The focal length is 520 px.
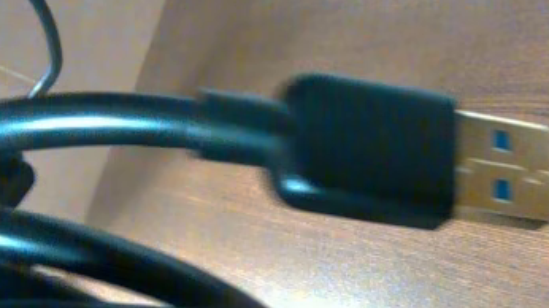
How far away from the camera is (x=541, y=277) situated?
1.084 feet

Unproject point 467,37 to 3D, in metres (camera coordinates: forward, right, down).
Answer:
(0.457, 0.175, -0.106)

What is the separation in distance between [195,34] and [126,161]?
10.03 inches

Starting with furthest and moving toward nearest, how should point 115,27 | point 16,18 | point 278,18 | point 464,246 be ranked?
point 115,27, point 16,18, point 278,18, point 464,246

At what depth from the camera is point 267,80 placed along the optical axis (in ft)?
2.25

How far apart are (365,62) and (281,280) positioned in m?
0.25

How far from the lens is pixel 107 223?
0.92 metres

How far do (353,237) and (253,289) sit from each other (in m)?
0.15

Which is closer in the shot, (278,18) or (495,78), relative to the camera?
(495,78)

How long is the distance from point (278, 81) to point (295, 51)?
0.04 metres

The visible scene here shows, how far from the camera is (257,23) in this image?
76.1 cm

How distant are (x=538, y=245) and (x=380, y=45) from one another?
279 millimetres

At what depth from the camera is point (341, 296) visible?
46.2 centimetres

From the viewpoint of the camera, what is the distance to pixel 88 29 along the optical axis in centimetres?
98.7

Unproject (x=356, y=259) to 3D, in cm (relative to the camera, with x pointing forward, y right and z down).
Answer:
(46.4, 7.6, 9.7)

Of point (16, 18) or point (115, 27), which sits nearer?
point (16, 18)

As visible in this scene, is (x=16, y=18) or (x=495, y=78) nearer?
(x=495, y=78)

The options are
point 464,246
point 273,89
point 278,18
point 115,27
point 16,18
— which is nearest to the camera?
point 464,246

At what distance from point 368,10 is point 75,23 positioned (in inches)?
23.92

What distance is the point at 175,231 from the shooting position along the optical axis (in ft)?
2.41

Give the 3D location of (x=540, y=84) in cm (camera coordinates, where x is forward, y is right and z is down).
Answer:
(38.4, 20.7, -5.4)

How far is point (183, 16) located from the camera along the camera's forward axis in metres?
0.97

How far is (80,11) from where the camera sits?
3.207ft
